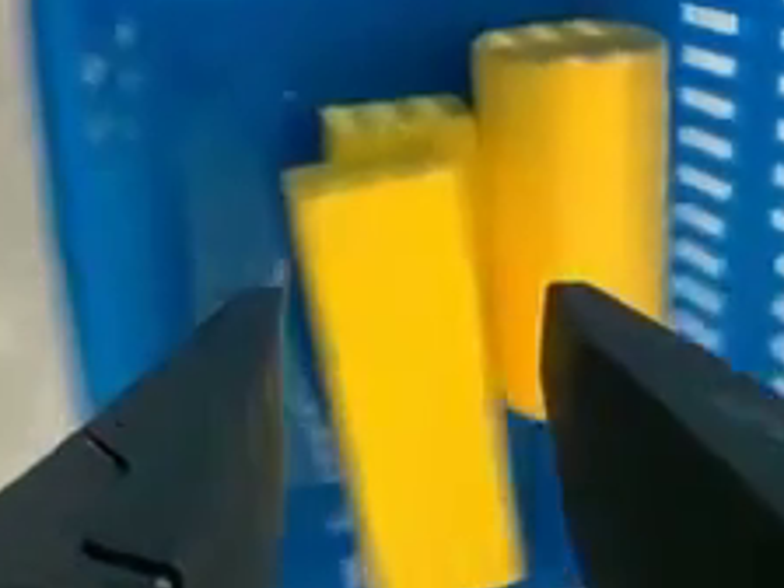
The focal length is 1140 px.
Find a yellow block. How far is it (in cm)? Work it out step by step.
Pixel: (568, 75)
Endpoints: (477, 220), (663, 215)
Span in the image = sqrt((663 - 477)^2 + (220 - 215)^2) = 186 px
Actual span: about 2.8 cm
Distance = focal length * actual span / span in the image = 1140 * 2.8 / 186 = 17.2 cm
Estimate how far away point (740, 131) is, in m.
0.181
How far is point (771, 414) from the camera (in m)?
0.078
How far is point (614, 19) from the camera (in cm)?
19.1
